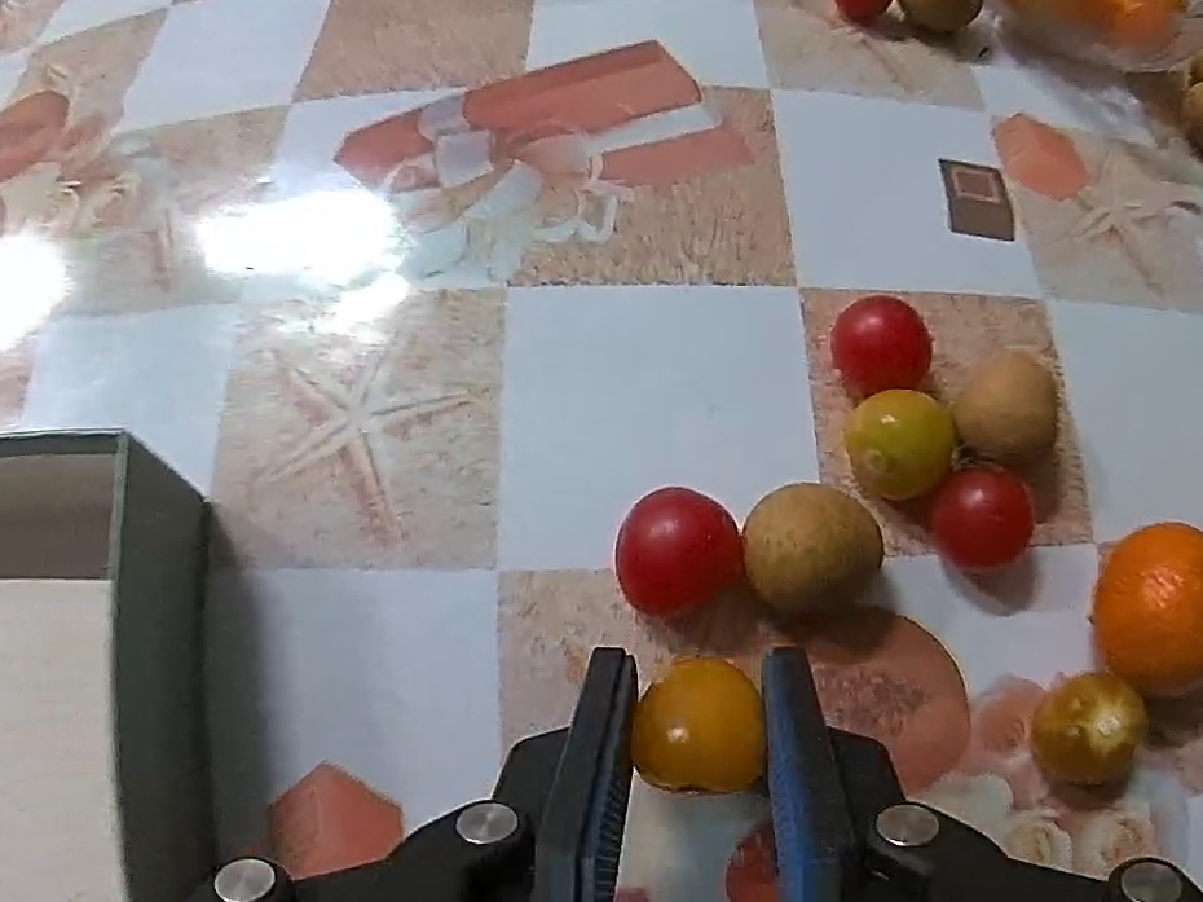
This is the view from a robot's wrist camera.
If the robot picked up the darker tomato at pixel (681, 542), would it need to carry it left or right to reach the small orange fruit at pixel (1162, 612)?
Right
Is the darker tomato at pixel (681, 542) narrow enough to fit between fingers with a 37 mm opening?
Yes
